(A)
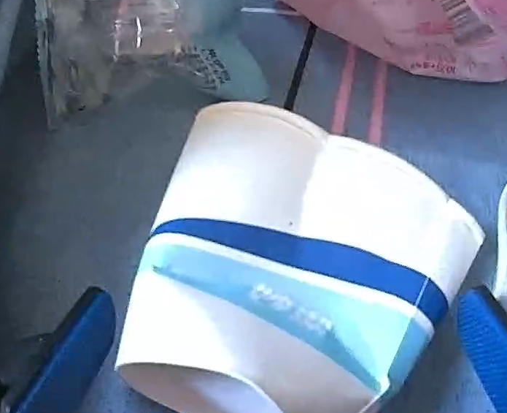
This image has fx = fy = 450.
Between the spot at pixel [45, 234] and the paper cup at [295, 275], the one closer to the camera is the paper cup at [295, 275].
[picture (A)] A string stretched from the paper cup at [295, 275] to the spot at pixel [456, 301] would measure 6 centimetres.
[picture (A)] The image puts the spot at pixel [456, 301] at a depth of 12 centimetres.
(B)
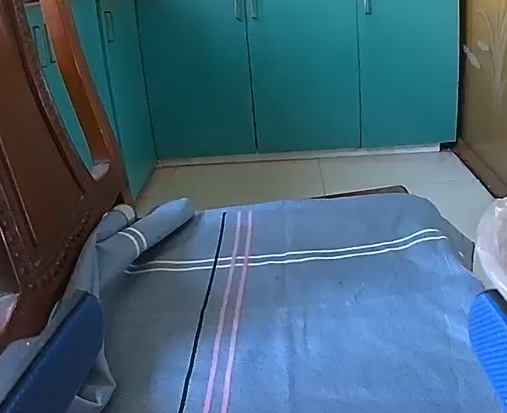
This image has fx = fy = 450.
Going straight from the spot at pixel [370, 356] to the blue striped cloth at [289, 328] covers 8 centimetres.
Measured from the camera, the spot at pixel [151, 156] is 177 centimetres away.
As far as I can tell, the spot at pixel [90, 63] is 120 centimetres from the camera.
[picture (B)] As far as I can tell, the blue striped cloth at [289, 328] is 40 centimetres from the camera.
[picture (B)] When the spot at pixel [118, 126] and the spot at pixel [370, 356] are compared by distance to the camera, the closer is the spot at pixel [370, 356].
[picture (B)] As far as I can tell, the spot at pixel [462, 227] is 128 centimetres from the camera.
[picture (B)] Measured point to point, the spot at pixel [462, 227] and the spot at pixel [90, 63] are 122 centimetres apart.
